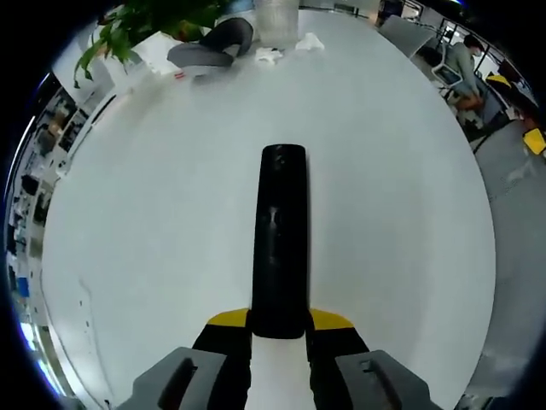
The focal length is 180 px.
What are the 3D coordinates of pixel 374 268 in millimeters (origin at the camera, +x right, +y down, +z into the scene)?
(75, 40, 130)

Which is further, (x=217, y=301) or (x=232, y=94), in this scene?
(x=232, y=94)

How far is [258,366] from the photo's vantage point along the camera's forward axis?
112mm

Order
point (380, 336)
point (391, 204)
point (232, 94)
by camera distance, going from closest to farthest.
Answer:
1. point (380, 336)
2. point (391, 204)
3. point (232, 94)

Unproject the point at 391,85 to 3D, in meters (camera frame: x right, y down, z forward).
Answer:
(0.181, -0.224, 0.197)

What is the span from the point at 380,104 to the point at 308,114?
0.359 ft

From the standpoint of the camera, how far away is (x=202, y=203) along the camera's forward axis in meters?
0.152

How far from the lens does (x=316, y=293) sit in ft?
0.420

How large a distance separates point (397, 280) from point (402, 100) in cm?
25.8

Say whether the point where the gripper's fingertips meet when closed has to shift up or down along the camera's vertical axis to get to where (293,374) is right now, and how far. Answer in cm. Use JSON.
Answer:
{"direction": "down", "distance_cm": 7.8}

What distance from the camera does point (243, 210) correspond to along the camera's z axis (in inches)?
5.83

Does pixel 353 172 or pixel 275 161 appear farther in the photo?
pixel 353 172

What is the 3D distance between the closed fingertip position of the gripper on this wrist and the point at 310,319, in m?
0.039

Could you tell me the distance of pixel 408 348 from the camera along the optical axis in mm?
106

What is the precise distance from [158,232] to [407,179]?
0.256 m

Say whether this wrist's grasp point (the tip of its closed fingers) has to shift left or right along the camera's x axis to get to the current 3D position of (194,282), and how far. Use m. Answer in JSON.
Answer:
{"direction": "left", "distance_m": 0.073}

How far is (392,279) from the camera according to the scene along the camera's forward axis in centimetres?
12.7

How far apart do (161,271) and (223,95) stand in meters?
0.229

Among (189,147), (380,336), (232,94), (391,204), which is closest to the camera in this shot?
(380,336)

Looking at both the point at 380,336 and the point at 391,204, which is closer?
the point at 380,336

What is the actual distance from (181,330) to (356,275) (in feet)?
0.525

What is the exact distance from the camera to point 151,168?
168 millimetres

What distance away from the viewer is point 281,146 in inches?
5.11

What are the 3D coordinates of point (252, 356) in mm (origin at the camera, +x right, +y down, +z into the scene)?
(-24, 112, 116)

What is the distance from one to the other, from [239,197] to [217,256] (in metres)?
0.053

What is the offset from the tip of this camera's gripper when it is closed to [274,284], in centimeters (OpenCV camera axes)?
(-0.3, -1.0, -1.5)

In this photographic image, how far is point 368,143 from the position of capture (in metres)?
0.162
